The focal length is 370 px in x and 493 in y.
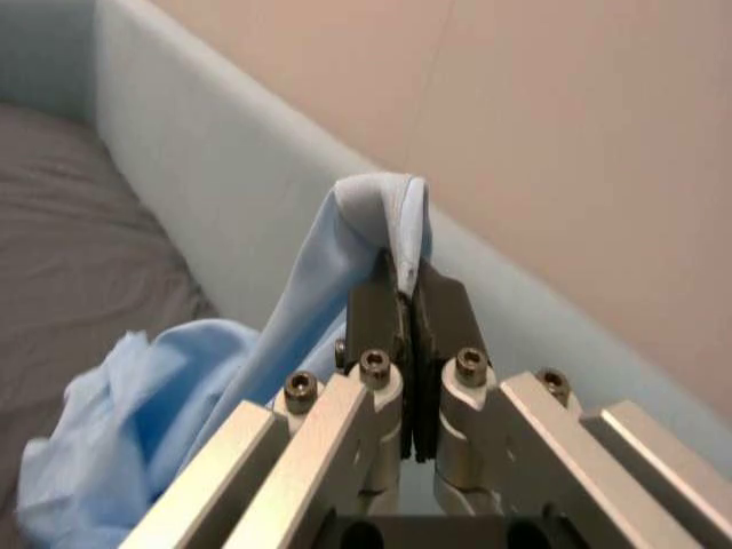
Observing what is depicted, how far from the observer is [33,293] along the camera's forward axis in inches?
25.67

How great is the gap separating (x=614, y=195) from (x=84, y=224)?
1.060m

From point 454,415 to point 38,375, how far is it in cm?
68.0

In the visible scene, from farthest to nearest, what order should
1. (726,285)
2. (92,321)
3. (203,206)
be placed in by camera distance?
(203,206) → (92,321) → (726,285)

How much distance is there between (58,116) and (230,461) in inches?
62.80

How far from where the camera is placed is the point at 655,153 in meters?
0.474

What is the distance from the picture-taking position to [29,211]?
0.804 metres

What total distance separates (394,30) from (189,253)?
2.168ft

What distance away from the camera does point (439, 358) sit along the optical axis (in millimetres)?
96

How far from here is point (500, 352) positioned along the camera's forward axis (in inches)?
19.74

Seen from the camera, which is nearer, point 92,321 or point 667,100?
point 667,100

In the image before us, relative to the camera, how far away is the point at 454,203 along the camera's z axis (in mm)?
650

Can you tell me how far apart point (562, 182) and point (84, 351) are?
781mm

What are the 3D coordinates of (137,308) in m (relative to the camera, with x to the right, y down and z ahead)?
(-0.453, 0.047, 0.745)

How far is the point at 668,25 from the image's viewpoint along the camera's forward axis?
1.494 ft

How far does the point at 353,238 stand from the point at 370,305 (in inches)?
1.54

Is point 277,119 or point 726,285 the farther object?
point 277,119

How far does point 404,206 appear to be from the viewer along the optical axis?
0.128m

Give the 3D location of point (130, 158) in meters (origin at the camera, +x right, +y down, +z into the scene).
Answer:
(-0.726, -0.279, 1.157)

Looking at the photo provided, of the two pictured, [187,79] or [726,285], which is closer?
[726,285]

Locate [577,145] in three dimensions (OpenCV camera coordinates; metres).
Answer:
(0.306, -0.140, 0.526)

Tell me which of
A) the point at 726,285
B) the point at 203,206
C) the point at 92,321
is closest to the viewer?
the point at 726,285

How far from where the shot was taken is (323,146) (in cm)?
74.2
